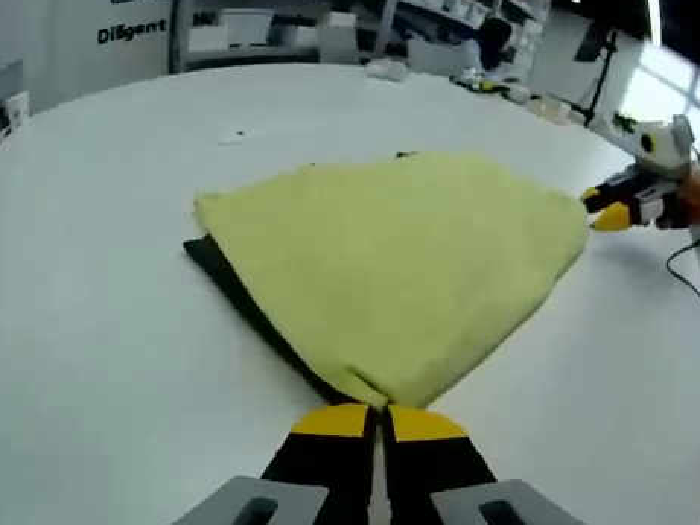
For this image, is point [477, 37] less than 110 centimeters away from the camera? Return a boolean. false
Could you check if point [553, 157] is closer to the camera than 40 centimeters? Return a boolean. false
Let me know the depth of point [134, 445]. 10.1 centimeters
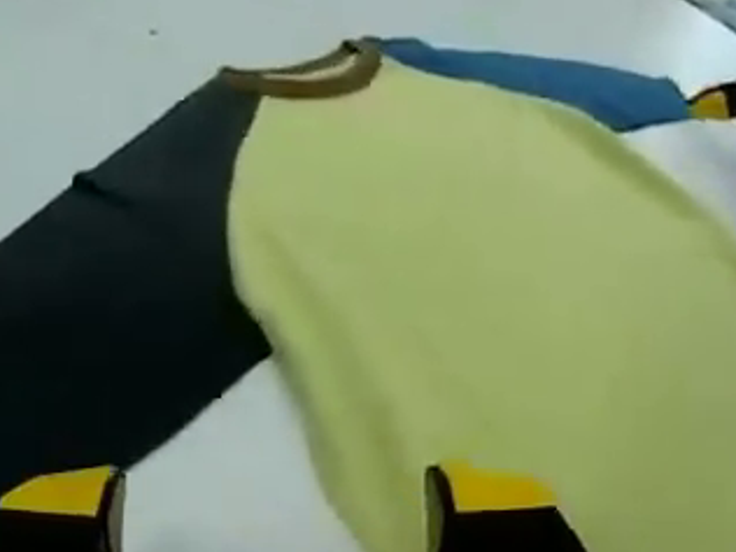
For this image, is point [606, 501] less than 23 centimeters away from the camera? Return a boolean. true
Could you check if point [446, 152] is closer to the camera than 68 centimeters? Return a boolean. true
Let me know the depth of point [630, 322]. 24.2 centimeters
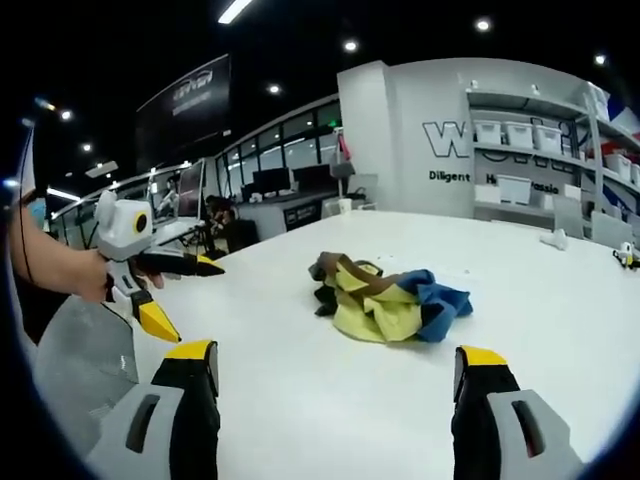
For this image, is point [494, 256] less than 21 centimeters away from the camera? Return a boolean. false
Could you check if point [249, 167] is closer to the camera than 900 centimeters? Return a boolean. true
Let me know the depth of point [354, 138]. 252.7 centimeters
